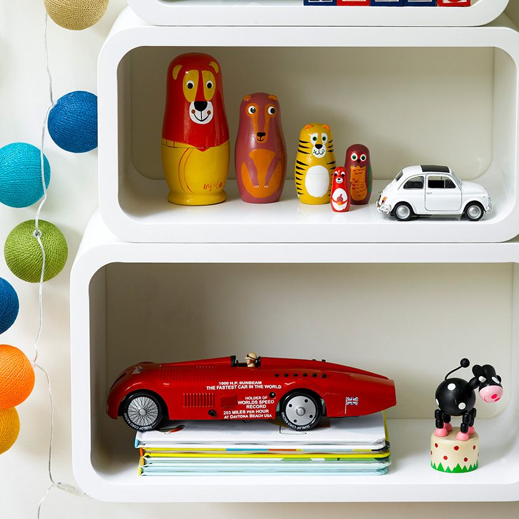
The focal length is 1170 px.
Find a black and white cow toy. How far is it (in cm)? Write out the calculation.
Pixel: (464, 397)
Edges: (434, 434), (492, 366)
Span in the image = sqrt((492 - 434)**2 + (434 - 366)**2) = 89 px
Actual span ~ 8.6 cm
Distance = focal length * actual span / span in the image = 1170 * 8.6 / 89 = 113.1 cm
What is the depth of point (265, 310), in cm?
124.7
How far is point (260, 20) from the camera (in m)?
1.062
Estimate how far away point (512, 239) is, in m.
1.095
